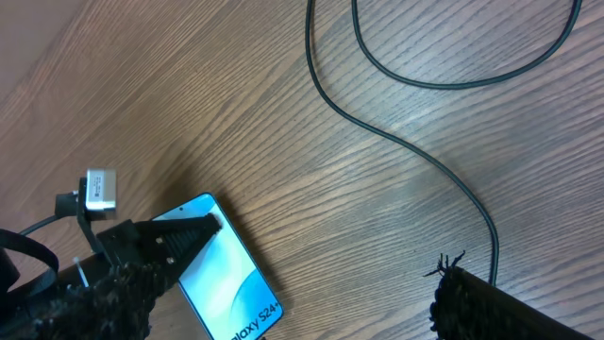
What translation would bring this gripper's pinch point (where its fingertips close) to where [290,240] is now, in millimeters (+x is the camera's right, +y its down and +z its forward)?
(-10, 47, 253)

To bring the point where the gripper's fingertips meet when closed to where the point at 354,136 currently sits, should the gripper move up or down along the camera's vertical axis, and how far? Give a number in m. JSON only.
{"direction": "up", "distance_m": 0.067}

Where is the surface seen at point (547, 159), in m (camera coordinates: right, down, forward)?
(0.206, -0.008, 0.251)

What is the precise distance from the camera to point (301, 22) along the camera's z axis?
0.320 meters

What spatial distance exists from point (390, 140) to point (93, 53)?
44.1cm

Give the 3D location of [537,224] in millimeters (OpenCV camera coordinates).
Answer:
(203, 47, 258)

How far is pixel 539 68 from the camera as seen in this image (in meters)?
0.248

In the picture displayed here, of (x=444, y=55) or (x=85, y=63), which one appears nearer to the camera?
(x=444, y=55)

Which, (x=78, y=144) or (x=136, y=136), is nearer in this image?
(x=136, y=136)

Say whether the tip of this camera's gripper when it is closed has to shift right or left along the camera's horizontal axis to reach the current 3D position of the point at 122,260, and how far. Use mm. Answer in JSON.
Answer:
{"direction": "left", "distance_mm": 142}

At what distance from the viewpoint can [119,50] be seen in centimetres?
42.6

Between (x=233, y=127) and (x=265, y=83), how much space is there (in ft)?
0.214

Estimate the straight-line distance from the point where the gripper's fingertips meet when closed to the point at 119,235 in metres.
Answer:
0.214

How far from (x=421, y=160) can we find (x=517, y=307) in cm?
23.4

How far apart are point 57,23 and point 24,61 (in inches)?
3.96

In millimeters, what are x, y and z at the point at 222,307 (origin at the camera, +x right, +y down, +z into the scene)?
(-76, 137, 301)

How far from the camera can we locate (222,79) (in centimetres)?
36.4

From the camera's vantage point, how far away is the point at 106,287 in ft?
0.239

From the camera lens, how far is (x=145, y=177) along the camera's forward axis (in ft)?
1.399

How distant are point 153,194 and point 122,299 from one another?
382 mm

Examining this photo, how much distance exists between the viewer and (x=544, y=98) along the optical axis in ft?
0.814

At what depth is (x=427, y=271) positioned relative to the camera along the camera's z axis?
0.968ft

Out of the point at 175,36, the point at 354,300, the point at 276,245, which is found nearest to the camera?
the point at 354,300

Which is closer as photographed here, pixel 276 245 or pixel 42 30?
pixel 276 245

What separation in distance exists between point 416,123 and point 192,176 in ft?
0.903

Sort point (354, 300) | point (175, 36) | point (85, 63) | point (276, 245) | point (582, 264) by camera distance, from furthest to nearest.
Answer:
point (85, 63) > point (175, 36) > point (276, 245) > point (354, 300) > point (582, 264)

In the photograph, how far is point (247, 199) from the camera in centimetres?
36.5
